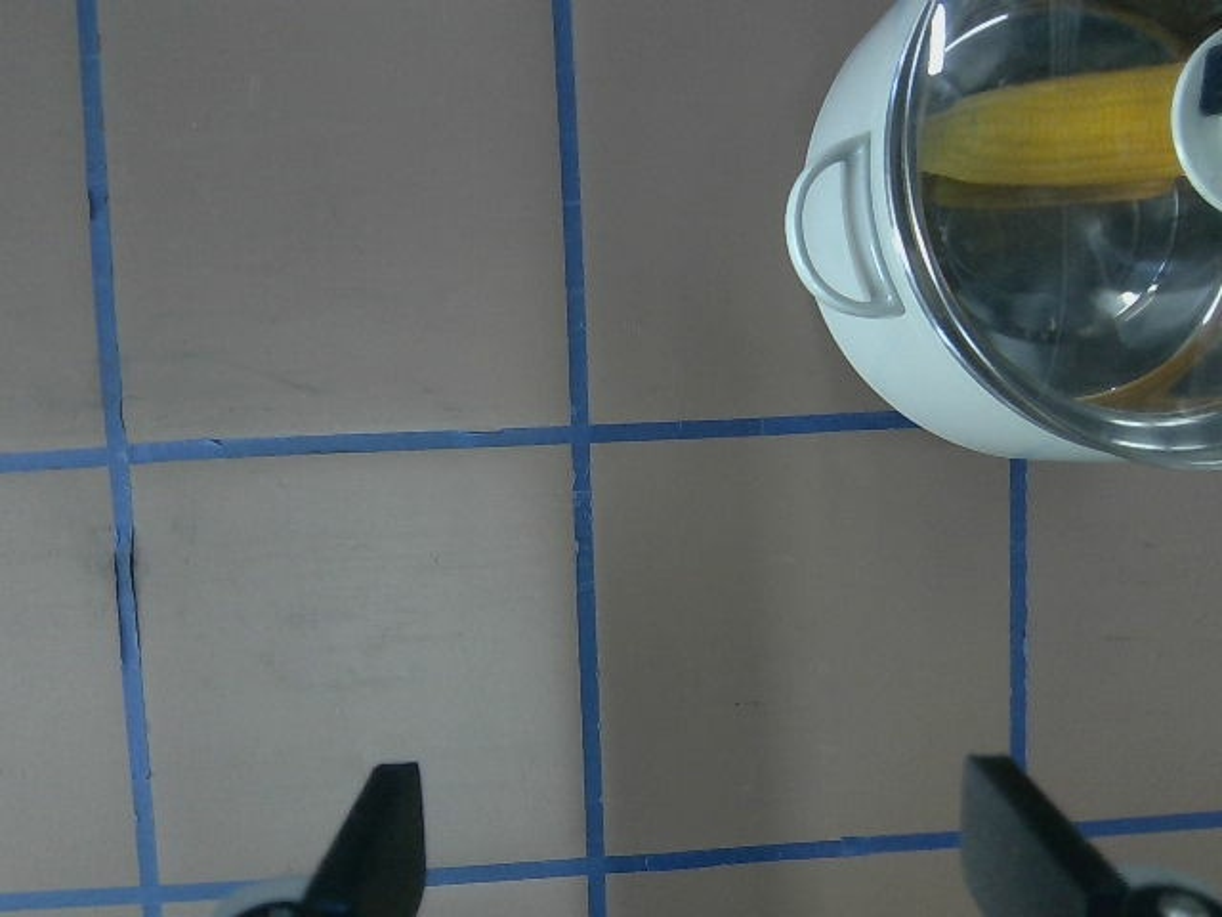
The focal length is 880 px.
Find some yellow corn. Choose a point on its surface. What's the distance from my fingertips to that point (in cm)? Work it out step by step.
Where the fingertips would meet: at (684, 778), depth ≈ 16.0 cm
Yellow corn: at (1093, 128), depth ≈ 38.1 cm
Forward = object depth − fingertip depth = 38.1 − 16.0 = 22.1 cm
Right of the fingertips ≈ 19.3 cm
Down from the fingertips ≈ -20.0 cm
Distance = √(forward² + right² + down²) = √(22.1² + 19.3² + (-20.0)²) = 35.5 cm
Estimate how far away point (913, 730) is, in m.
0.492
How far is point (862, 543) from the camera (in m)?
0.483
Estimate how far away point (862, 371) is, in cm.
42.1
